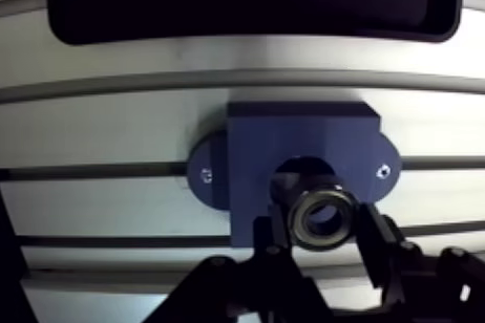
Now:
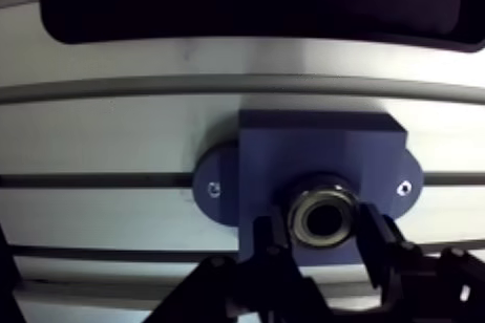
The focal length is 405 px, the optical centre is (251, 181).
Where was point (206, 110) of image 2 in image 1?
[198, 103]
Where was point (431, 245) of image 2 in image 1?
[414, 228]
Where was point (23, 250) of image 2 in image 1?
[30, 240]
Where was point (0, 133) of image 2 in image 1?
[10, 130]
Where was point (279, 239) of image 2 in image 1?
on the gripper
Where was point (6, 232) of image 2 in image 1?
[15, 224]
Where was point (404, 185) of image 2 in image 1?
[383, 168]
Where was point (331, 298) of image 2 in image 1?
[322, 285]
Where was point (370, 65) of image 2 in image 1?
[346, 58]
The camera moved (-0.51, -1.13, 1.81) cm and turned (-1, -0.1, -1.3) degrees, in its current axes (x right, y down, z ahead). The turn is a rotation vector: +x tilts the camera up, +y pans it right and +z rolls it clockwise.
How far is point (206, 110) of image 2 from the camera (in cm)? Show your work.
In image 1: (198, 103)
Lens distortion: small
Without the rotation = (198, 103) rotated by (1, 0.1, 1.3) degrees = (200, 94)
Disparity in y = 94 - 110 = -16 px
Pixels from centre = 94 - 181 = -87 px
Depth = (focal length · move down - pixels from centre · move ahead) / disparity = (405 · (-1.13) - (-87) · 1.81) / (-16) = (-457.65 - (-157.47)) / (-16) = -300.18 / (-16) = 18.8 cm
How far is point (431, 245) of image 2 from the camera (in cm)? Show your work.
In image 1: (414, 228)
Lens distortion: too large to triangulate
Depth by eye ≈ 23.6 cm
